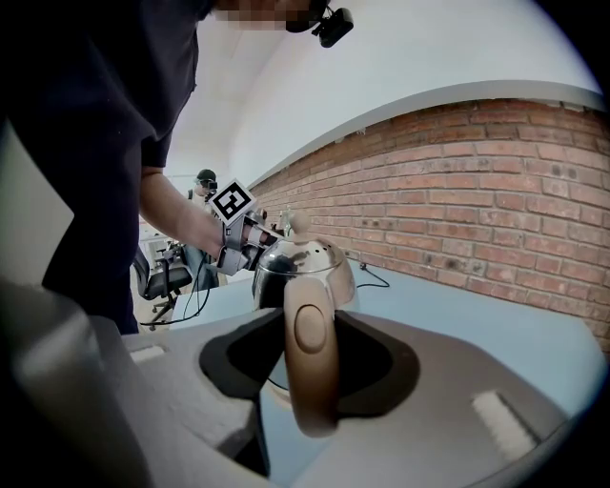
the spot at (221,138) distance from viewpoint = 259.9 centimetres.
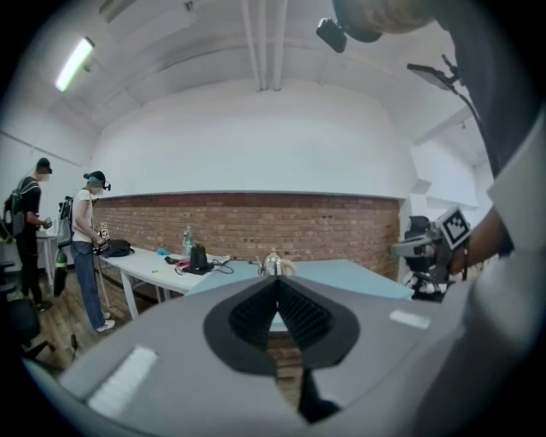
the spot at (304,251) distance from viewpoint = 118.2 centimetres.
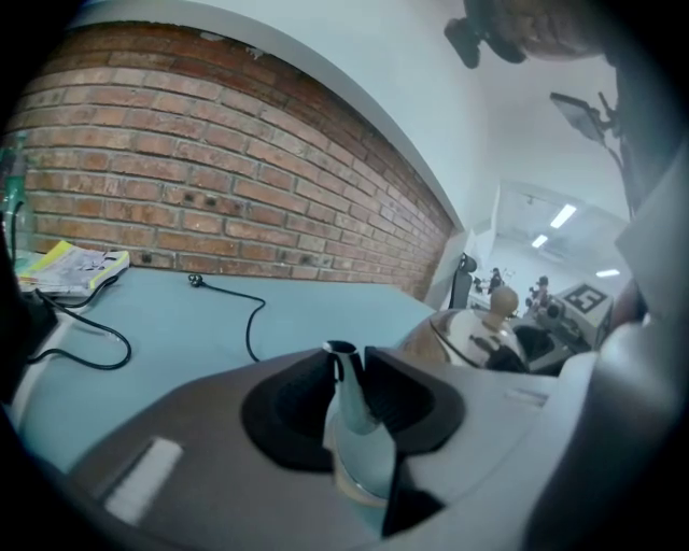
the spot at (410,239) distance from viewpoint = 99.2 centimetres.
